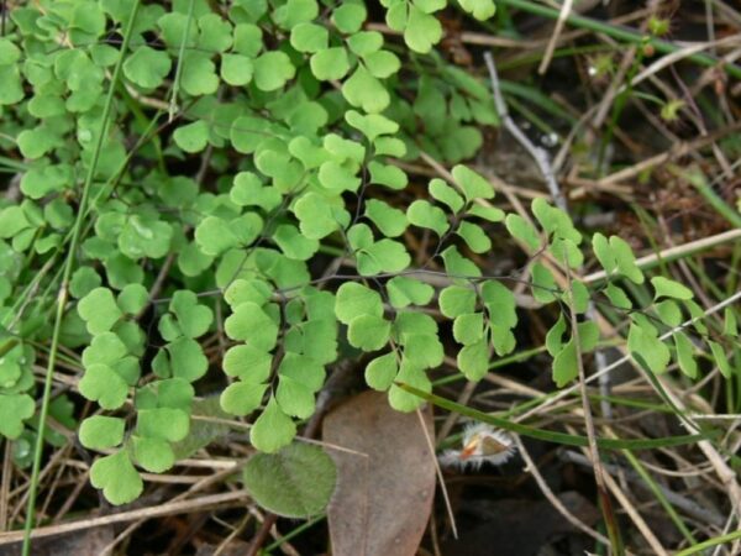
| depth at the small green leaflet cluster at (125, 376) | 29.7 centimetres |
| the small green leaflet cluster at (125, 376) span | 4.6 centimetres |
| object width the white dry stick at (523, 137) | 0.3 centimetres |
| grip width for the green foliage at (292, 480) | 2.1 centimetres |
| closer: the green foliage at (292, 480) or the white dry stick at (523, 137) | The green foliage |
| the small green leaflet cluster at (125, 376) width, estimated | 2.5 centimetres |
